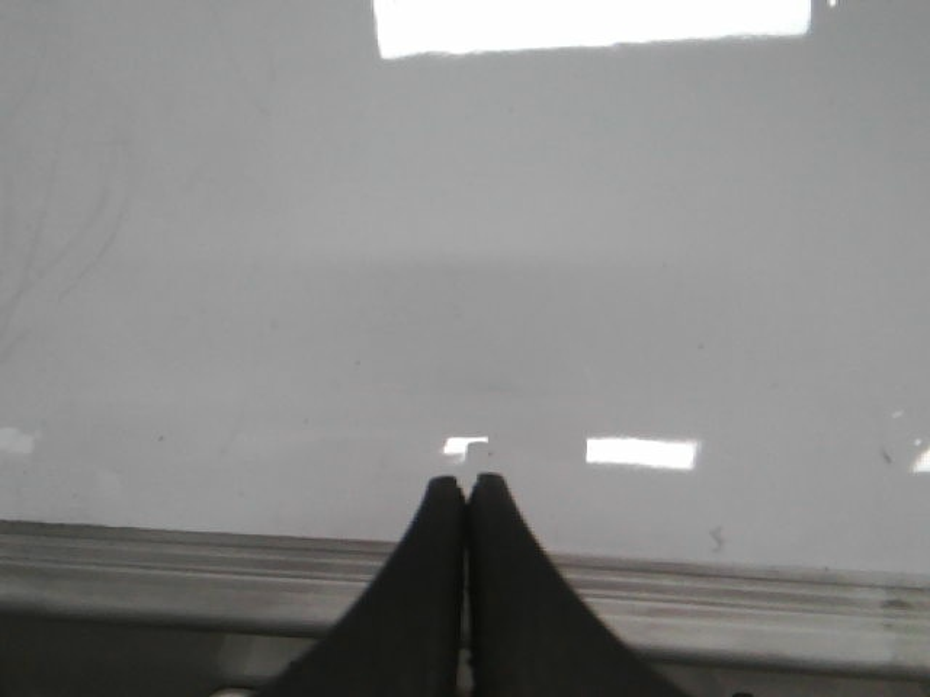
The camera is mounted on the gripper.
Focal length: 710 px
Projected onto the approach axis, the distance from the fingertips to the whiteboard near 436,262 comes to 7 centimetres.
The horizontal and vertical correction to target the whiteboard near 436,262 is 1 centimetre left and 3 centimetres up.
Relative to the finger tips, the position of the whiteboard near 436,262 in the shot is higher.
